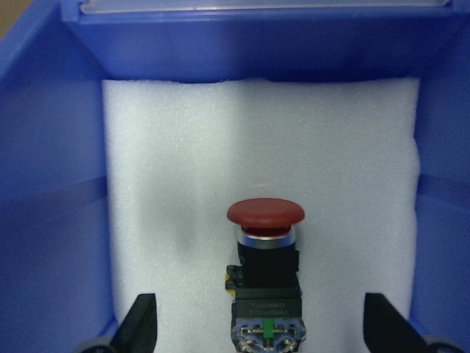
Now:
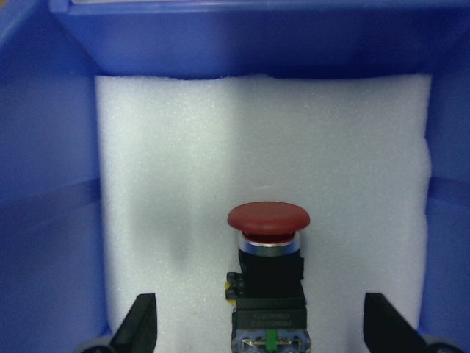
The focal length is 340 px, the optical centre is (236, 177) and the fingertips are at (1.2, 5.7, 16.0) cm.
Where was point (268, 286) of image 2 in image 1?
[265, 277]
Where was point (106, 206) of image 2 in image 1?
[113, 202]
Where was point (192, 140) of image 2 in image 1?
[194, 140]
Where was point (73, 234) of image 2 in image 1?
[81, 229]
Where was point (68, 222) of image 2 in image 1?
[74, 218]
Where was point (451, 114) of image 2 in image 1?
[437, 115]
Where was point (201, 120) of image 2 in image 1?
[202, 121]
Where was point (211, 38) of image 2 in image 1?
[212, 45]
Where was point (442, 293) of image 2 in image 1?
[431, 286]
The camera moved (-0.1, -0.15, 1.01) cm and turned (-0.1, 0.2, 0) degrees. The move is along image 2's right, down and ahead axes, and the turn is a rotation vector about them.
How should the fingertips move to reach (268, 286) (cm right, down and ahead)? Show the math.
Match in image 1: (265, 277)
Lens distortion: small
With the camera's turn undone = (265, 277) rotated by (0.1, -0.2, 0) degrees = (264, 276)
Parallax in y = 276 - 286 = -10 px
Pixels from centre = 276 - 177 = 99 px
Depth = (focal length * move down - pixels from centre * move ahead) / parallax = (340 * (-0.15) - 99 * 1.01) / (-10) = (-51 - 99.99) / (-10) = -150.99 / (-10) = 15.1 cm
Right of the camera = (x - centre x) * depth / focal length = (268 - 236) * 15.1 / 340 = 1.4 cm
Down from the camera = (y - centre y) * depth / focal length = (286 - 177) * 15.1 / 340 = 4.8 cm
From the fingertips = (right, down, depth) - fingertips = (1.4, 4.8, 15.1) - (1.2, 5.7, 16.0) = (0.2, -0.9, -0.9) cm
Would the fingertips close on that exact spot? maybe
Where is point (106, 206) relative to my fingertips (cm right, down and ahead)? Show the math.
Match in image 1: (113, 202)
Lens distortion: small
With the camera's turn undone = (113, 202) rotated by (0.1, -0.2, 0) degrees = (112, 201)
Parallax in x = 112 - 106 = 6 px, too small to triangulate
Estimated depth: about 18.1 cm
Right of the camera = (x - centre x) * depth / focal length = (106 - 236) * 18.1 / 340 = -6.9 cm
Down from the camera = (y - centre y) * depth / focal length = (206 - 177) * 18.1 / 340 = 1.5 cm
From the fingertips = (right, down, depth) - fingertips = (-6.9, 1.5, 18.1) - (1.2, 5.7, 16.0) = (-8.1, -4.2, 2.1) cm
Would the fingertips close on that exact spot? no
